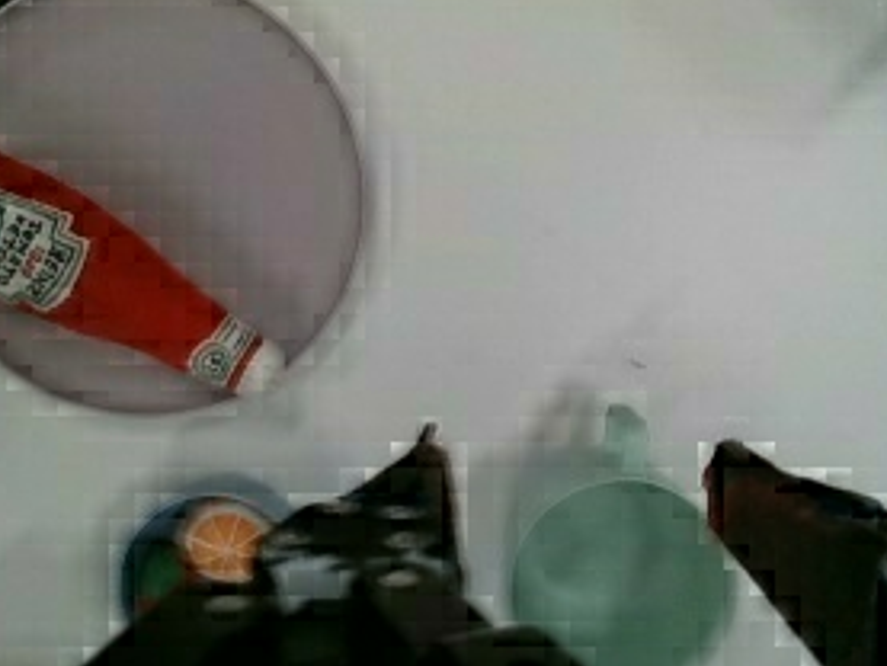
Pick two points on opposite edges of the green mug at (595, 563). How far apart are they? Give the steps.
Real size ≈ 12.2 cm
Edges: (512, 614), (693, 504)
Apparent size = √((693 - 512)² + (614 - 504)²) = 212 px
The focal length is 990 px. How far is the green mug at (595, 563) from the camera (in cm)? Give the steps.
Distance = focal length × real size / apparent size = 990 × 12.2 / 212 = 57.0 cm
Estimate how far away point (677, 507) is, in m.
0.57
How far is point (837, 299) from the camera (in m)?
0.58
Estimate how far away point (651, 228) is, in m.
0.58
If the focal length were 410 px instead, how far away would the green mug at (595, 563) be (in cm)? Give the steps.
Distance = focal length × real size / apparent size = 410 × 12.2 / 212 = 23.6 cm
